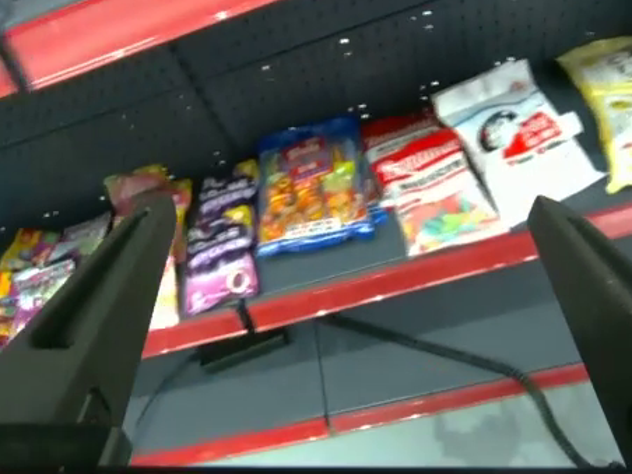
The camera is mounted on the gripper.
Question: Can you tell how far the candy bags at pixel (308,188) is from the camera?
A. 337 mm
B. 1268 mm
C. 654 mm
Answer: C

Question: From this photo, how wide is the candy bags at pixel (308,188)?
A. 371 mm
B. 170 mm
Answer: B

